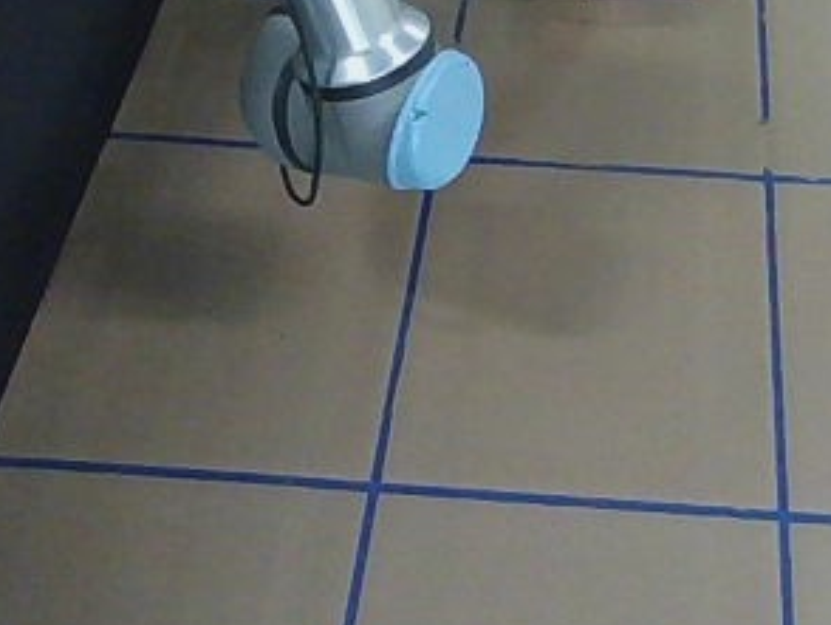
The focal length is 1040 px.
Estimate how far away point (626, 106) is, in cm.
130.6
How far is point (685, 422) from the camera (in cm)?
106.4
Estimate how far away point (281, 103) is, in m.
0.87
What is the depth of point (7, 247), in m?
1.24
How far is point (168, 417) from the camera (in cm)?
106.6
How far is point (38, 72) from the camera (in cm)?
127.5
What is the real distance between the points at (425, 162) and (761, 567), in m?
0.50
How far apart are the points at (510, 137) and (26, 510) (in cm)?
64.2
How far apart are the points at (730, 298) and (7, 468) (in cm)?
75.7
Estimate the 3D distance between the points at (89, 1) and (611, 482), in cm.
95.1
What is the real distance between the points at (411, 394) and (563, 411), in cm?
16.0
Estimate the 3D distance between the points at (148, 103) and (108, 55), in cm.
21.5
